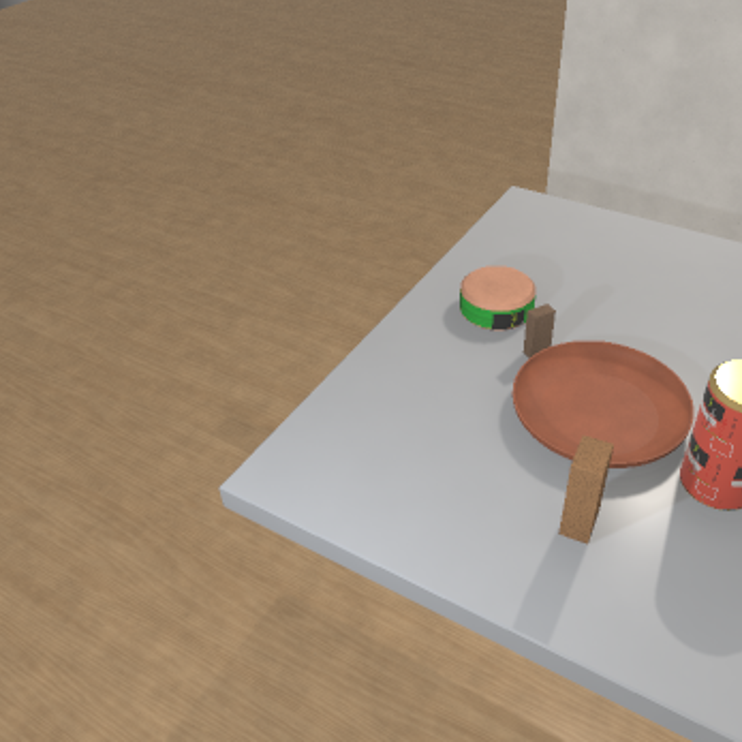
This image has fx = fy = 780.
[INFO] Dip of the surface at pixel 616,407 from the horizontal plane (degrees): 0°
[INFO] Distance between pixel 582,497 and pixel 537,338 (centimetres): 23.6 cm
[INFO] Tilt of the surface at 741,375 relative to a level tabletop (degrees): 0°
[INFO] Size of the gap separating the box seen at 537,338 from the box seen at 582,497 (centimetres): 19.3 cm
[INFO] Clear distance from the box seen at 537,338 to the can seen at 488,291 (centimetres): 3.6 cm
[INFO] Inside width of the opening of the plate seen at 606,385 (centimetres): 16.7 cm
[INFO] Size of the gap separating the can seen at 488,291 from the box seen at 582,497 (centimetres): 24.3 cm
